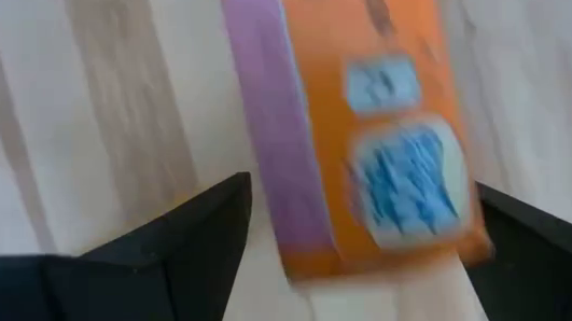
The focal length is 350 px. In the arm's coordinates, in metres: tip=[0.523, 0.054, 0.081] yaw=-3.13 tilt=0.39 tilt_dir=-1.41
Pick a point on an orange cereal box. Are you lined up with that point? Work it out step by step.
Orange cereal box: pixel (354, 105)
Going straight down, the gripper lands at: (347, 188)
Error right in the image ≈ 0.000 m
Error up in the image ≈ 0.022 m
Image right, in the arm's axes = (cos(yaw), sin(yaw)) = (cos(-3.13), sin(-3.13)) = (-1.000, -0.012)
Image up, in the arm's axes = (-sin(yaw), cos(yaw)) = (0.012, -1.000)
Move = error right · image right + error up · image up = 0.000 · (-1.000, -0.012) + 0.022 · (0.012, -1.000) = (0.000, -0.022) m
Target = tip + move = (0.523, 0.054) + (0.000, -0.022) = (0.523, 0.032) m
Length of the move = √(0.000² + (-0.022)²) = 0.022 m
Lined up (within 0.02 m)? 0.022 ≥ 0.02, so no
